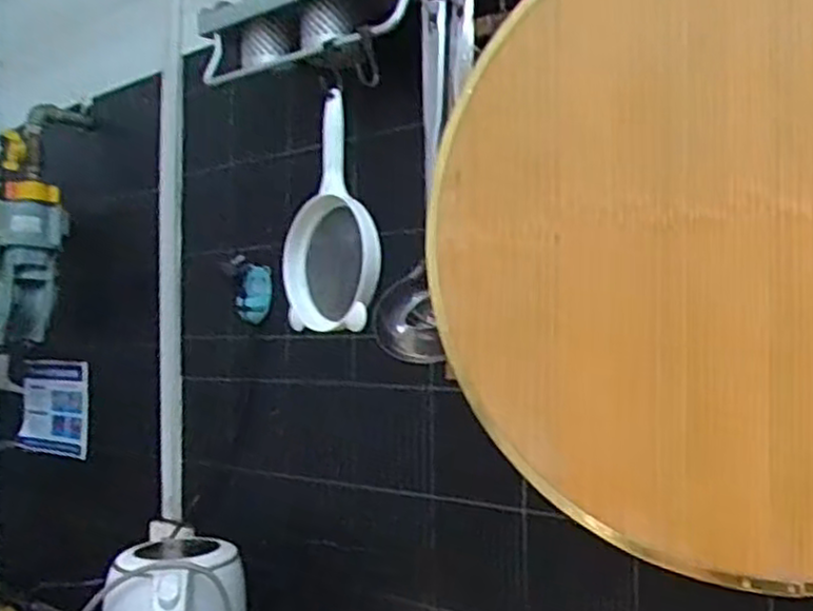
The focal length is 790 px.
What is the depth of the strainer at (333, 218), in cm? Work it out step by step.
Edges: (333, 88), (331, 332)
True size ≈ 22.1 cm
Apparent size = √((333 − 331)² + (332 − 88)²) = 244 px
Depth = focal length × true size ÷ apparent size = 790 × 22.1 ÷ 244 = 71.6 cm
